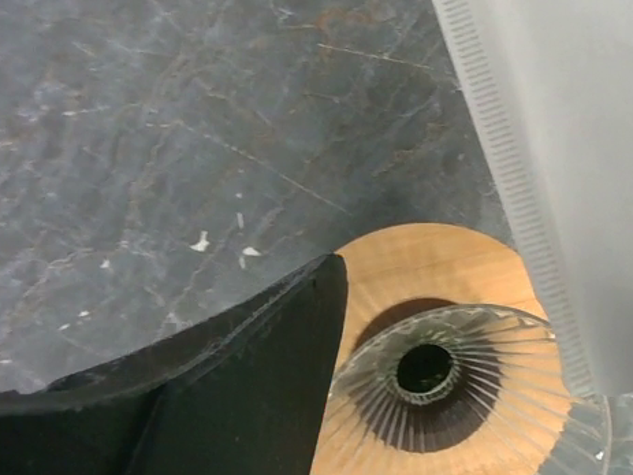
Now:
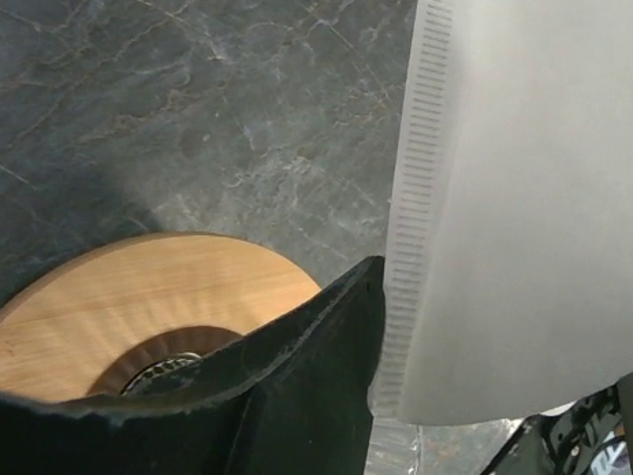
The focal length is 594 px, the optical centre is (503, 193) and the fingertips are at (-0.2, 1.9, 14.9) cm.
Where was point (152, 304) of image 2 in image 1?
[388, 280]
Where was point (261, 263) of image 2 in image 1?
[469, 244]
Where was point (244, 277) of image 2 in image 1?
[456, 255]
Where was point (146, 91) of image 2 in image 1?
[411, 128]
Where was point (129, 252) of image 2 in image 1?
[367, 239]
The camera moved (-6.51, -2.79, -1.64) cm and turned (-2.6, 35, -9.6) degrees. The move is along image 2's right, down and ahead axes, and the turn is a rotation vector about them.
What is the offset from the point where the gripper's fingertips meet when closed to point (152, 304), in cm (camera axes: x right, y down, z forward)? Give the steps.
In image 1: (388, 280)
Lens distortion: small
Without the rotation = (388, 280) rotated by (2.6, -35, 9.6) degrees = (-126, 214)
Parallax in x = -126 - 152 = -278 px
Pixels from centre = -126 - 503 = -629 px
Depth = (focal length · move right - pixels from centre · move ahead) / parallax = (594 · (-6.51) - (-629) · (-1.64)) / (-278) = (-3866.94 - 1031.56) / (-278) = -4898.5 / (-278) = 17.6 cm
Right of the camera = (x - centre x) · depth / focal length = (152 - 503) · 17.6 / 594 = -10.4 cm
Down from the camera = (y - centre y) · depth / focal length = (304 - 193) · 17.6 / 594 = 3.3 cm
From the fingertips = (right, down, depth) - fingertips = (-10.4, 3.3, 17.6) - (-0.2, 1.9, 14.9) = (-10.2, 1.4, 2.7) cm
Between the fingers? no
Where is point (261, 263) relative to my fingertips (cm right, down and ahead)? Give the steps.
In image 1: (469, 244)
Lens distortion: small
Without the rotation = (469, 244) rotated by (2.6, -35, 9.6) degrees = (28, 181)
Parallax in x = 28 - 261 = -233 px
Pixels from centre = 28 - 503 = -475 px
Depth = (focal length · move right - pixels from centre · move ahead) / parallax = (594 · (-6.51) - (-475) · (-1.64)) / (-233) = (-3866.94 - 779) / (-233) = -4645.94 / (-233) = 19.9 cm
Right of the camera = (x - centre x) · depth / focal length = (261 - 503) · 19.9 / 594 = -8.1 cm
Down from the camera = (y - centre y) · depth / focal length = (263 - 193) · 19.9 / 594 = 2.3 cm
From the fingertips = (right, down, depth) - fingertips = (-8.1, 2.3, 19.9) - (-0.2, 1.9, 14.9) = (-7.9, 0.4, 5.0) cm
Between the fingers? no
